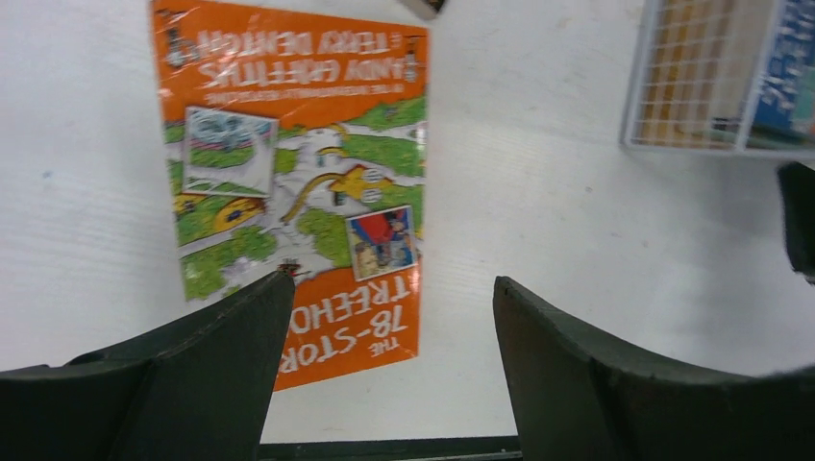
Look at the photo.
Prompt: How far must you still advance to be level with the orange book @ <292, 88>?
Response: 0.10 metres

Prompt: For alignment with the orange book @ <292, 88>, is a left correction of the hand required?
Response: yes

